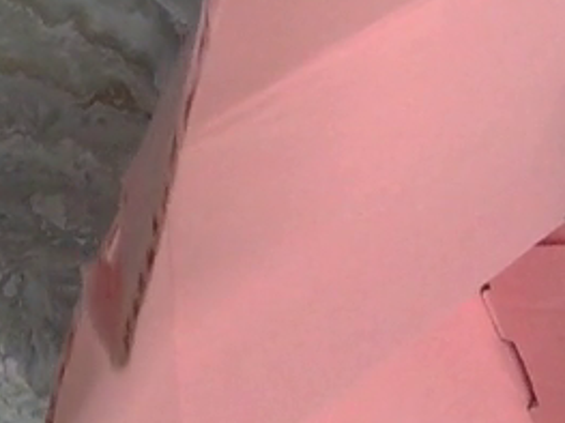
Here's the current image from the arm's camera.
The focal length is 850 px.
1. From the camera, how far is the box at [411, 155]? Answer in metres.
Looking through the camera, the box at [411, 155] is about 0.160 metres away.
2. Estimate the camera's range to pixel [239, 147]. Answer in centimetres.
Pixel [239, 147] is at a depth of 11.8 centimetres.
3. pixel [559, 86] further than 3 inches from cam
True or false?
True
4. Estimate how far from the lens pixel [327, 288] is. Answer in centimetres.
Seen from the camera, pixel [327, 288] lies at a depth of 16.7 centimetres.
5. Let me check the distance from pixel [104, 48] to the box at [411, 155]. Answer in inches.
The distance from pixel [104, 48] to the box at [411, 155] is 3.6 inches.
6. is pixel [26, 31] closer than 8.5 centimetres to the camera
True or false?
False
